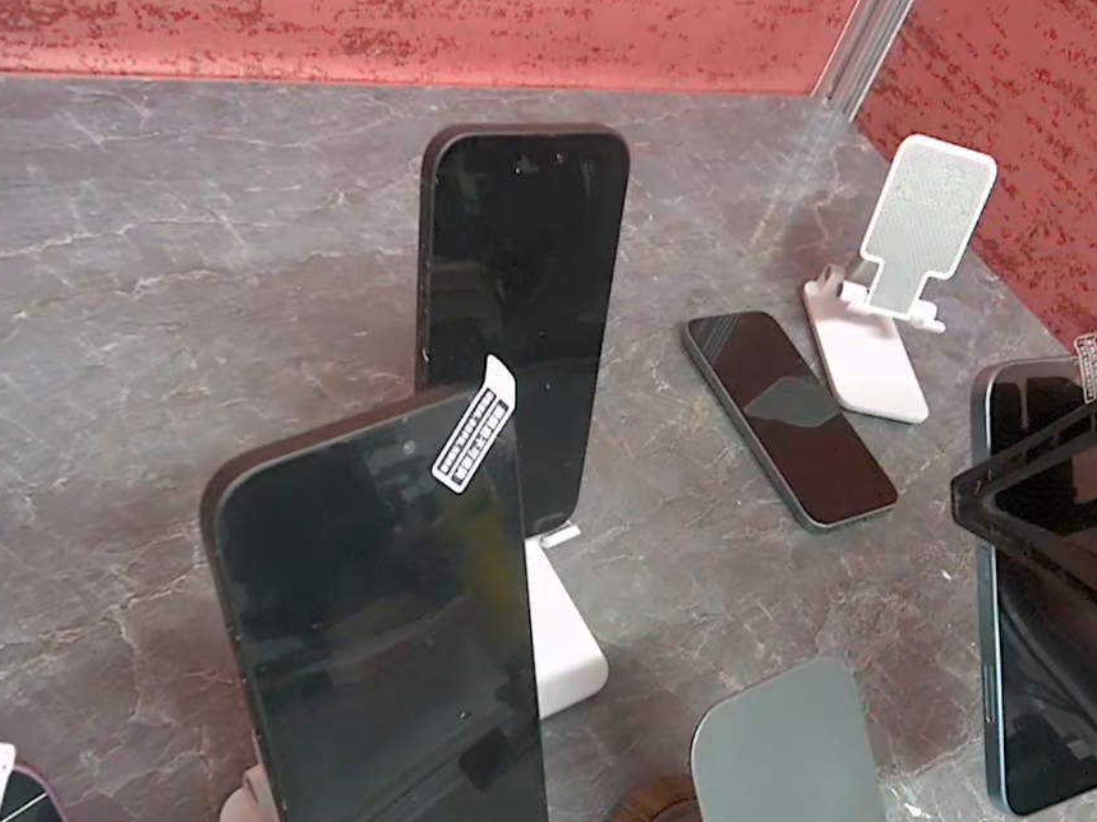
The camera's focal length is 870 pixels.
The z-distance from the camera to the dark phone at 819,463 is 48 centimetres.
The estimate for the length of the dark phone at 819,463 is 14 centimetres.
